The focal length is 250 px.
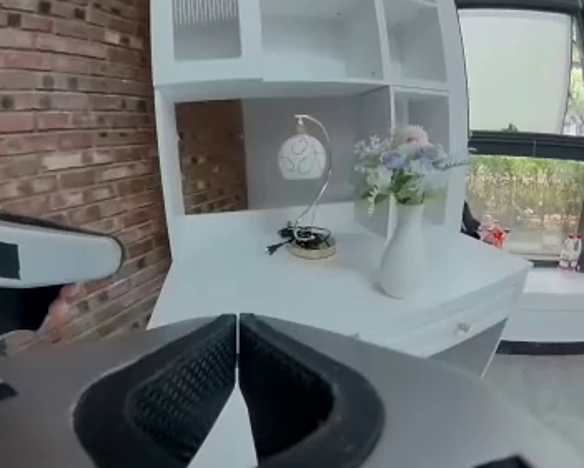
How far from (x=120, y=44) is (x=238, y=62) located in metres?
0.49

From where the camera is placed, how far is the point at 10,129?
35.2 cm

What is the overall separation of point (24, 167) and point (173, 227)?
461 mm

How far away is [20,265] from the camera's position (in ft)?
0.28

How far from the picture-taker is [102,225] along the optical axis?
2.216ft

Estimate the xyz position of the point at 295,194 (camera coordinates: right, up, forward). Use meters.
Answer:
(0.021, 0.217, 1.378)

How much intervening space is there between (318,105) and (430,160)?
702 millimetres

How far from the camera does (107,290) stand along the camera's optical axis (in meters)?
0.73

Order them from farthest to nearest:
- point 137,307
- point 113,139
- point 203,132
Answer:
point 203,132, point 137,307, point 113,139

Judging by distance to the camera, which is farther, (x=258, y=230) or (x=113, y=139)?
(x=258, y=230)

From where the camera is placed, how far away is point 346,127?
3.247 feet

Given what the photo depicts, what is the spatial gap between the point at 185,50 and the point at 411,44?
0.89m

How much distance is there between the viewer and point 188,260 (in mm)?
716

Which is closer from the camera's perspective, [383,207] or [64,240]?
[64,240]

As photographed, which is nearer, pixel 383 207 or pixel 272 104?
pixel 383 207

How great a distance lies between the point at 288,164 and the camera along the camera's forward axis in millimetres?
635

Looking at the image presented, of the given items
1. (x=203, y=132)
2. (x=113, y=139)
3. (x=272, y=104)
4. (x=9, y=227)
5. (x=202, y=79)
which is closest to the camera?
(x=9, y=227)

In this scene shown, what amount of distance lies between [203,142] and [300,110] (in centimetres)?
47.8

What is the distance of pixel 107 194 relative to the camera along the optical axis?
2.205 feet

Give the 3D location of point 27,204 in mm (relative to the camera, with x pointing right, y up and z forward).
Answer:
(-690, 51, 439)

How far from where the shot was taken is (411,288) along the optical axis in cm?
53.7

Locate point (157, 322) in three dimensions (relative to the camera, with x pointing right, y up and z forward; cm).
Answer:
(-25.9, -18.5, 45.0)

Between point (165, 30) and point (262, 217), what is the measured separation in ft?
2.33
